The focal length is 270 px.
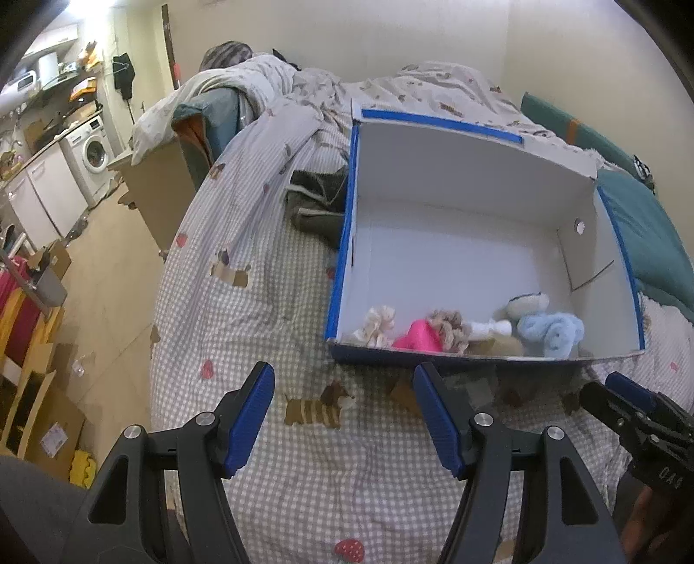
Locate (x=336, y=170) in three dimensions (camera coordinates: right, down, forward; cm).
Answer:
(-1.5, -25.5, 50.6)

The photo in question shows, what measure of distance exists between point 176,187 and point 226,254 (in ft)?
1.678

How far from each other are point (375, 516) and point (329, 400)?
11.4 cm

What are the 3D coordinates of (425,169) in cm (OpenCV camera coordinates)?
(9.7, -15.1, 28.6)

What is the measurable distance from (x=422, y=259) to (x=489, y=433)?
0.876 ft

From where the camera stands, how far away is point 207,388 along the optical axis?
23.8 cm

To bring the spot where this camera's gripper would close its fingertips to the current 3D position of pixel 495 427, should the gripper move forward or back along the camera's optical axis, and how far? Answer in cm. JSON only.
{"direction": "back", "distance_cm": 6.4}

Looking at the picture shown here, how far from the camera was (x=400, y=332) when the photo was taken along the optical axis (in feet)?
0.911

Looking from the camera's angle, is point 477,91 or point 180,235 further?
point 477,91

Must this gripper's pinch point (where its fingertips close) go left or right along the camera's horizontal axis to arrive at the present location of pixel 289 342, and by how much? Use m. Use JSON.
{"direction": "left", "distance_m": 0.055}

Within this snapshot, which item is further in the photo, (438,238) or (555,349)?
(438,238)

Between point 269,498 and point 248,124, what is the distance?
0.706 meters

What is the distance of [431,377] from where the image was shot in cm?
10.1

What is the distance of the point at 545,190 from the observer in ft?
0.864

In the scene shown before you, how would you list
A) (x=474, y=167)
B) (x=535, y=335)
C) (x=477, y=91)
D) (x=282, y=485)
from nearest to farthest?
1. (x=282, y=485)
2. (x=535, y=335)
3. (x=474, y=167)
4. (x=477, y=91)

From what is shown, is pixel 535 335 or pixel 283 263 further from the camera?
pixel 283 263

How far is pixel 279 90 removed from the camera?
786mm

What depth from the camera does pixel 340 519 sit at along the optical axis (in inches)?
5.83

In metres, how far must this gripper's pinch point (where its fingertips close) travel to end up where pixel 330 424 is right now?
0.115

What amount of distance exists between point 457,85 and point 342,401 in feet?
4.534

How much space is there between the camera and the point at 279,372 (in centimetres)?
24.9

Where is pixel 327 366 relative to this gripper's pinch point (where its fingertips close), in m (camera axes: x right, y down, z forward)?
(-0.016, 0.035, 0.124)

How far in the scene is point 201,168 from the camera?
0.430m

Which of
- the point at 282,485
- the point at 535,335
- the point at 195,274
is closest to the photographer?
the point at 282,485

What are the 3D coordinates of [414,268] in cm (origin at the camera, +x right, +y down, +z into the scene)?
(8.3, -3.2, 30.8)

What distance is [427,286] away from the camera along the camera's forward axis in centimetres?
29.8

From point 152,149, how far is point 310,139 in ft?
1.428
